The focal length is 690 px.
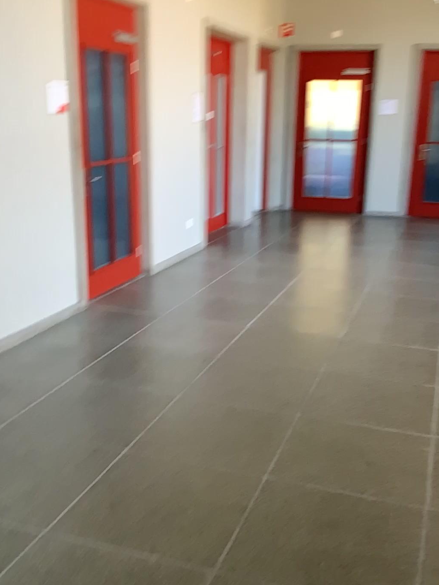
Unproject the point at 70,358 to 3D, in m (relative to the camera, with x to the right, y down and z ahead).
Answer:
(-0.95, 0.42, 4.40)

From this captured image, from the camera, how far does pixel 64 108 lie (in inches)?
189

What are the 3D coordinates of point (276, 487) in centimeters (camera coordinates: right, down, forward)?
(24, 84, 294)

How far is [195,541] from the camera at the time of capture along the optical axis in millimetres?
2567

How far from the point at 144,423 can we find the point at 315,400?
958mm

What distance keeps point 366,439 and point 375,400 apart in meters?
0.48

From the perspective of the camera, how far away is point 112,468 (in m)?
3.06

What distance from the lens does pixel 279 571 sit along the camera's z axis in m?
2.41

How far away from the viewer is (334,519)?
2705 millimetres

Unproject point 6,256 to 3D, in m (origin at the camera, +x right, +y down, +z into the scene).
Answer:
(-1.37, -0.23, 4.45)

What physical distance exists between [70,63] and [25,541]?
3.39 m

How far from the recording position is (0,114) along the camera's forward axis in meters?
4.20

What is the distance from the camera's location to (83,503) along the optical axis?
279cm

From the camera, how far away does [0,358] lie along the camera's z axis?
437 centimetres

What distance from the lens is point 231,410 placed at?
12.0ft
